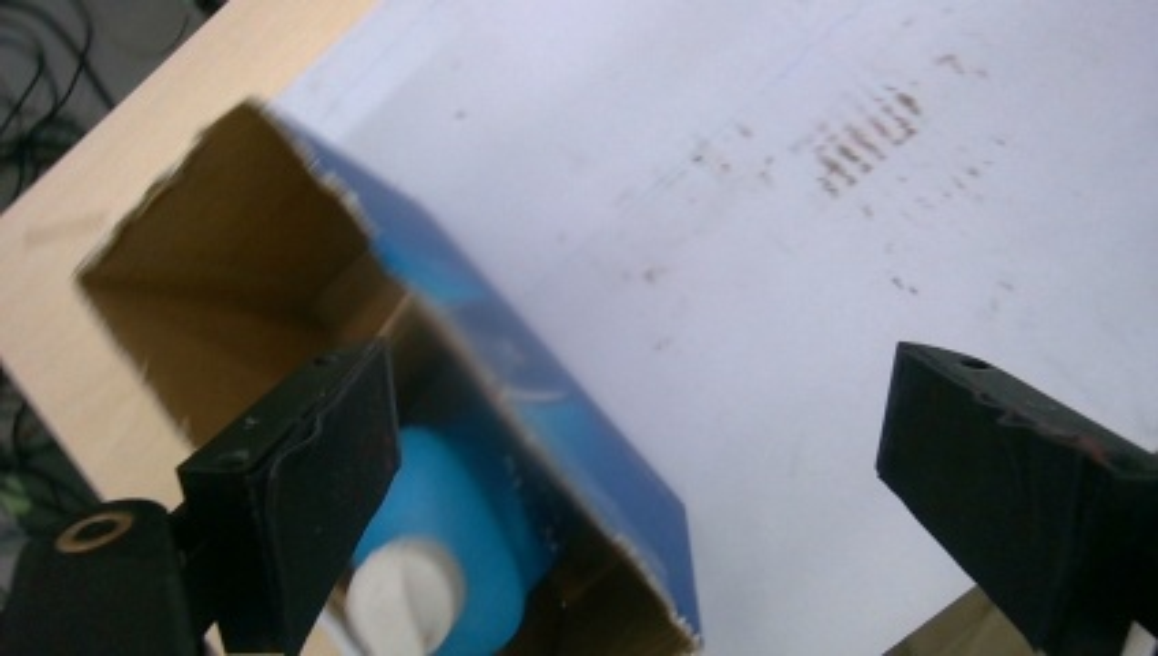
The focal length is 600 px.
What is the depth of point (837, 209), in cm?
34.8
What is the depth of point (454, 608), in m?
0.172
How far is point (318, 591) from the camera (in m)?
0.074
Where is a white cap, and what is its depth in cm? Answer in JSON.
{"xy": [408, 586], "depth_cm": 16.7}
